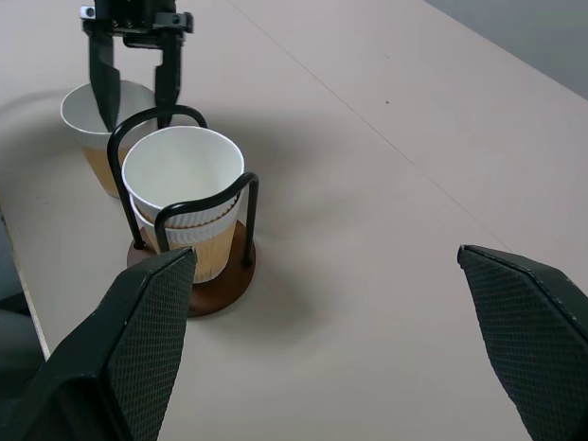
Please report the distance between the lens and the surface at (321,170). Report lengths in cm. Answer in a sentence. The distance between the lens and the surface at (321,170) is 39.7 cm.
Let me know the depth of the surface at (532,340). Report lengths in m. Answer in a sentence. From the viewpoint of this photo, the surface at (532,340) is 0.073 m away.
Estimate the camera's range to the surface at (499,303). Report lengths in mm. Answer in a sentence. The z-distance from the camera to the surface at (499,303) is 85 mm.
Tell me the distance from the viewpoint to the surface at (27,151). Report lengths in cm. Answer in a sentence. Along the camera's viewing axis, the surface at (27,151) is 35.5 cm out.
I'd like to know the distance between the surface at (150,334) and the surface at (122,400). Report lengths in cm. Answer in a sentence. In the real scene, the surface at (150,334) and the surface at (122,400) are separated by 1.3 cm, point to point.
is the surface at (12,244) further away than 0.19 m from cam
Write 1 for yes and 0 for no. 1
